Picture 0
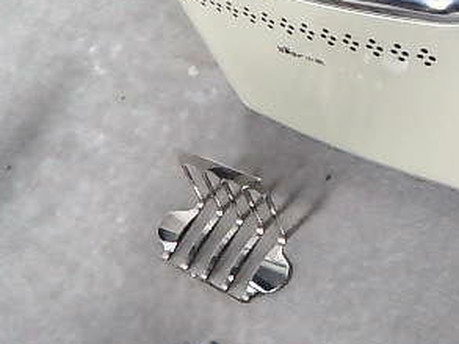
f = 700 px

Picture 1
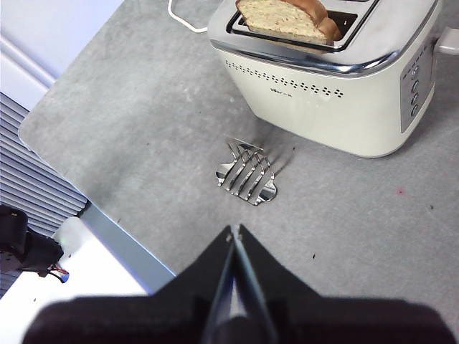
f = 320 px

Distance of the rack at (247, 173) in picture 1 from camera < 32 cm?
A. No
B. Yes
A
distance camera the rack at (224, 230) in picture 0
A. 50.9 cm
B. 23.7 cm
A
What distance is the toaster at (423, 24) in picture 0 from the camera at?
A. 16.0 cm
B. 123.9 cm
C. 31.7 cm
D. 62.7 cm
C
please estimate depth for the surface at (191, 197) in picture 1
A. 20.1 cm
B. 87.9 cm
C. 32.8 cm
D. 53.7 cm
D
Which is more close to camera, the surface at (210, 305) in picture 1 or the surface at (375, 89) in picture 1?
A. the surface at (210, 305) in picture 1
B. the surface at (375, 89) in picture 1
A
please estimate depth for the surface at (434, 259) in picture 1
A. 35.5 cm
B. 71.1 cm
A
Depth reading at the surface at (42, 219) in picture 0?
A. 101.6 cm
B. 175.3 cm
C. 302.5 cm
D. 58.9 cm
D
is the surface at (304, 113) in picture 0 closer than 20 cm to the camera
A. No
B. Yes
A
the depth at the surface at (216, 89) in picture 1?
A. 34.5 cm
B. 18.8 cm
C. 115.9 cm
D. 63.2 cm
D
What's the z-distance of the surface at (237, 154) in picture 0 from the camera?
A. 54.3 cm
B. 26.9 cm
A
